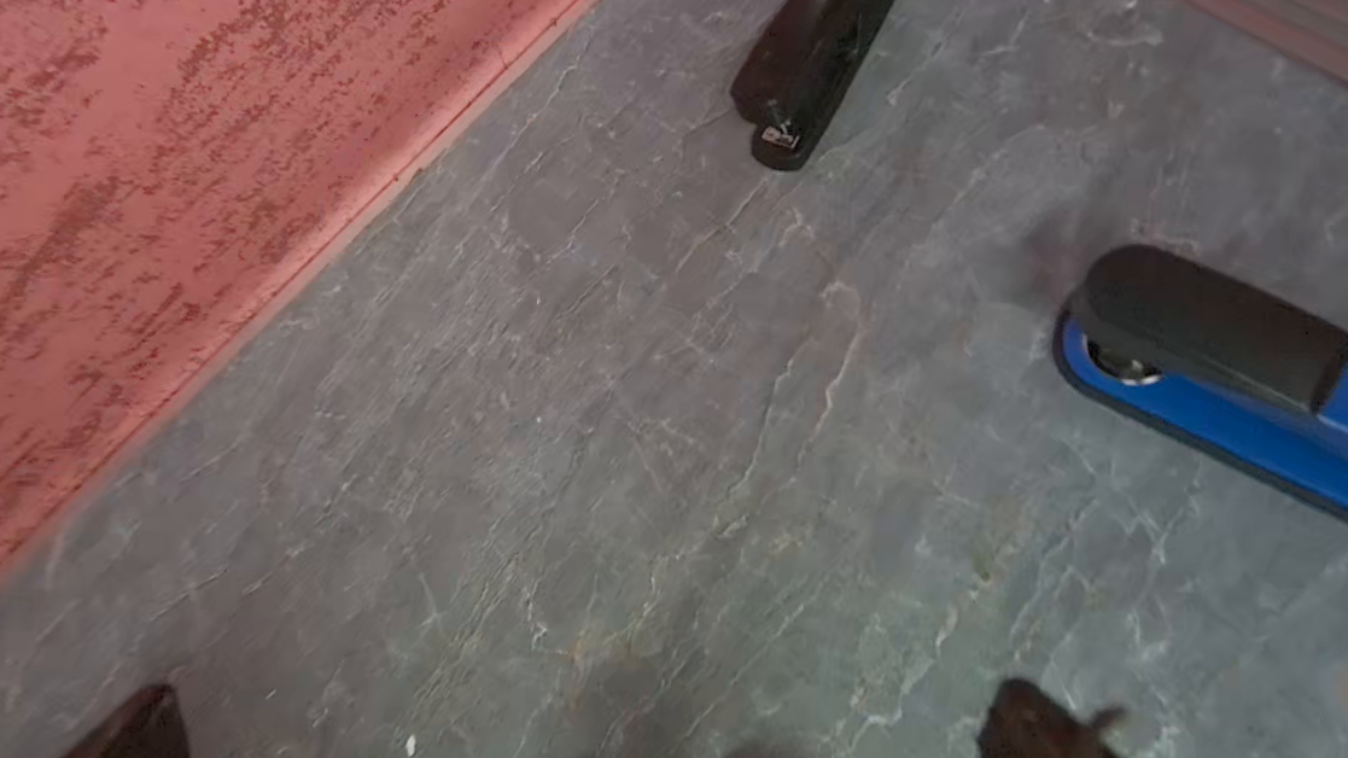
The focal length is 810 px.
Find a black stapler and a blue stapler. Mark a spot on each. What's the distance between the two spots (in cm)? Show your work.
Black stapler: at (815, 42), depth ≈ 37.2 cm
Blue stapler: at (1241, 374), depth ≈ 22.8 cm
Gap in the image plane ≈ 14.8 cm
Depth gap = 37.2 − 22.8 = 14.4 cm
Total distance = √(gap in the image plane² + depth gap²) = √(14.8² + 14.4²) = 20.6 cm
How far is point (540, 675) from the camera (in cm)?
35.9
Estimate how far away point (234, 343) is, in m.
0.567
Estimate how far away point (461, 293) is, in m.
0.475
